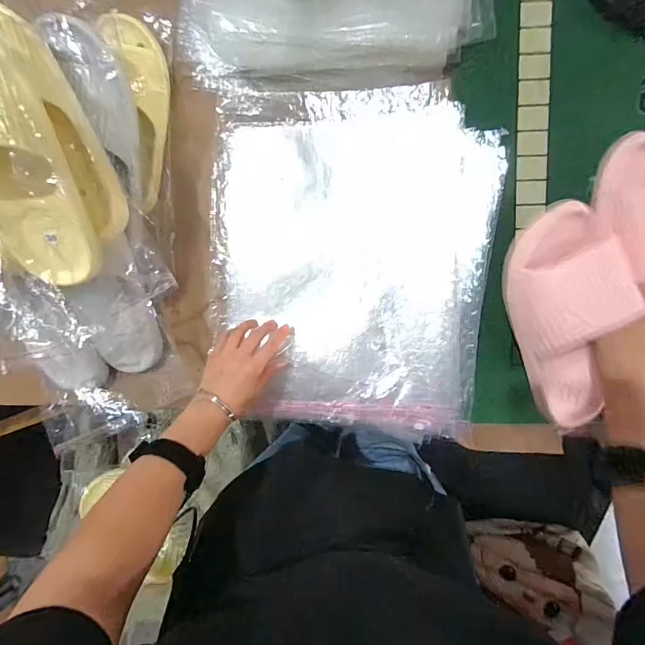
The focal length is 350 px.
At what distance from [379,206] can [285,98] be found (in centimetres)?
18.5

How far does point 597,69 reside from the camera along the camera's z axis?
47.7 cm

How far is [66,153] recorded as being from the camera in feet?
1.134

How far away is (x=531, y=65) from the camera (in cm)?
45.8

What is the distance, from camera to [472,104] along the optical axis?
46.2 cm

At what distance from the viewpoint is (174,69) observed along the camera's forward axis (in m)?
0.481

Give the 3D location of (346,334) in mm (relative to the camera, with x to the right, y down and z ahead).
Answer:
(33, 16, 486)

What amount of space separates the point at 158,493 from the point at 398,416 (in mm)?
309

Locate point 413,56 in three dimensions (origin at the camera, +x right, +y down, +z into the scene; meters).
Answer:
(0.114, -0.332, 0.443)

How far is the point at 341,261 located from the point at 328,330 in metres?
0.096

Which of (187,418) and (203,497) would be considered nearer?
(187,418)

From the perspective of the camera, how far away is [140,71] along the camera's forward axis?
1.478 feet

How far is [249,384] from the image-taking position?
43.1 cm

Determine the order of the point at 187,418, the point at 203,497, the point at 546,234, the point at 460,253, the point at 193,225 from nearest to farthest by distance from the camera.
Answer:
the point at 546,234 → the point at 187,418 → the point at 460,253 → the point at 193,225 → the point at 203,497

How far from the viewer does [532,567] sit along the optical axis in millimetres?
716

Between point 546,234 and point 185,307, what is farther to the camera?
point 185,307

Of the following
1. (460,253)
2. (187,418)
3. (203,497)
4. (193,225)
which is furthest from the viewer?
(203,497)

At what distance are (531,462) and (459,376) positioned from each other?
51.1 centimetres

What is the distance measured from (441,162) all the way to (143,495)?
0.482m

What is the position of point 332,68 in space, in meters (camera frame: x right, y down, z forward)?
(0.013, -0.327, 0.457)

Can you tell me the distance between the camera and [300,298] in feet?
1.615

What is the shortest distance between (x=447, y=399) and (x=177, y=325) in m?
0.390

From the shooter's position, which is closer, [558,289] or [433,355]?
[558,289]
